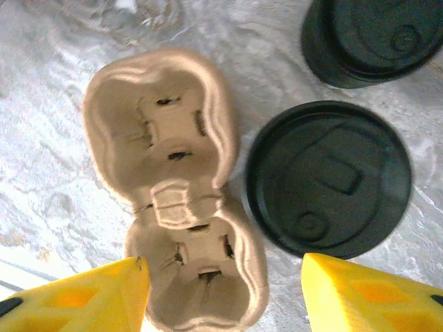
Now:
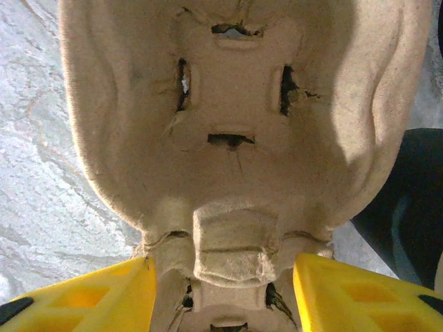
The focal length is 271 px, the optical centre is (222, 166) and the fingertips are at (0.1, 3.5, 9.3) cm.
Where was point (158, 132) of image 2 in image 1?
[138, 158]
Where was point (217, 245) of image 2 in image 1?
[163, 205]
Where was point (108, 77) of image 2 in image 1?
[102, 138]
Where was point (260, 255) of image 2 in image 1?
[184, 207]
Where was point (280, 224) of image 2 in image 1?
[192, 189]
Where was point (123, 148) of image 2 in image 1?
[115, 166]
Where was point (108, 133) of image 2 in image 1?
[107, 160]
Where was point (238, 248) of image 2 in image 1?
[173, 205]
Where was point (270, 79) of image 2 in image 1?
[190, 119]
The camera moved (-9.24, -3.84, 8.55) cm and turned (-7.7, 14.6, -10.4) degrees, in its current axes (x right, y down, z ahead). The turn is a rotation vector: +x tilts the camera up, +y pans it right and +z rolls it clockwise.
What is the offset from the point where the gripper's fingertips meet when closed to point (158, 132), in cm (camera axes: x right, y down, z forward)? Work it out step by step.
Same point in image 1: (138, 158)
Lens distortion: small
Corrected for the turn = (138, 158) rotated by (7.7, -14.6, 10.4) degrees = (59, 94)
Disparity in x = 59 − 158 = -99 px
Pixels from centre = 59 − 222 = -163 px
Depth = (focal length × move right − pixels from centre × move ahead) / disparity = (271 × (-9.24) − (-163) × 8.55) / (-99) = (-2504.04 − (-1393.65)) / (-99) = -1110.39 / (-99) = 11.2 cm
Right of the camera = (x − centre x) × depth / focal length = (158 − 222) × 11.2 / 271 = -2.6 cm
Down from the camera = (y − centre y) × depth / focal length = (132 − 166) × 11.2 / 271 = -1.4 cm
From the fingertips = (right, down, depth) − fingertips = (-2.6, -1.4, 11.2) − (0.1, 3.5, 9.3) = (-2.7, -4.9, 1.9) cm
Between the fingers? no
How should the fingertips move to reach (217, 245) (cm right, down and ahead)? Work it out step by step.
Same point in image 1: (163, 205)
Lens distortion: small
Corrected for the turn = (163, 205) rotated by (7.7, -14.6, 10.4) degrees = (82, 151)
Disparity in x = 82 − 217 = -135 px
Pixels from centre = 82 − 222 = -140 px
Depth = (focal length × move right − pixels from centre × move ahead) / disparity = (271 × (-9.24) − (-140) × 8.55) / (-135) = (-2504.04 − (-1197)) / (-135) = -1307.04 / (-135) = 9.7 cm
Right of the camera = (x − centre x) × depth / focal length = (217 − 222) × 9.7 / 271 = -0.2 cm
Down from the camera = (y − centre y) × depth / focal length = (245 − 166) × 9.7 / 271 = 2.8 cm
From the fingertips = (right, down, depth) − fingertips = (-0.2, 2.8, 9.7) − (0.1, 3.5, 9.3) = (-0.3, -0.7, 0.4) cm
Between the fingers? maybe
